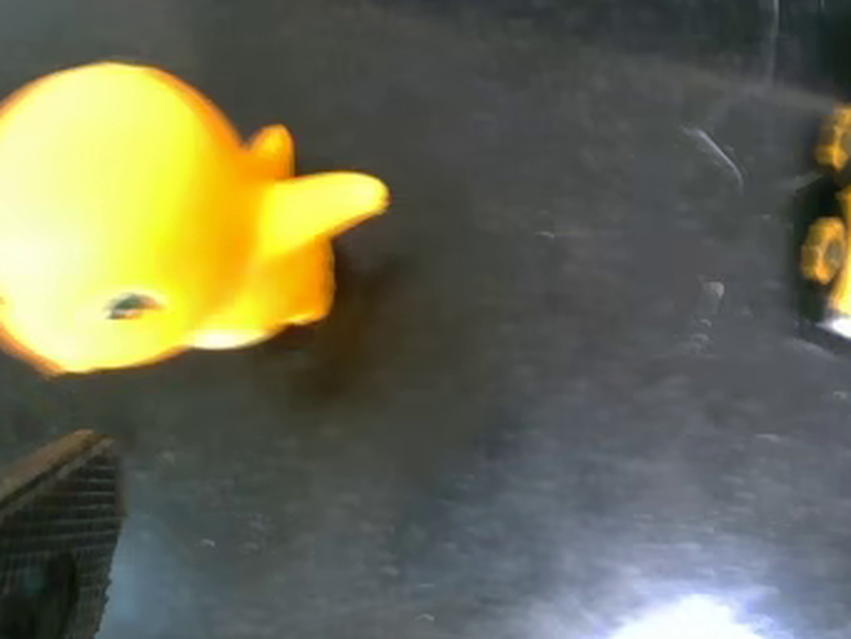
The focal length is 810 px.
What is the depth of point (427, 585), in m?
0.27
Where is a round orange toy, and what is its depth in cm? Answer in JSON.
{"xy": [138, 245], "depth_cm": 16.8}
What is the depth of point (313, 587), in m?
0.27
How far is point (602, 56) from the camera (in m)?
0.32
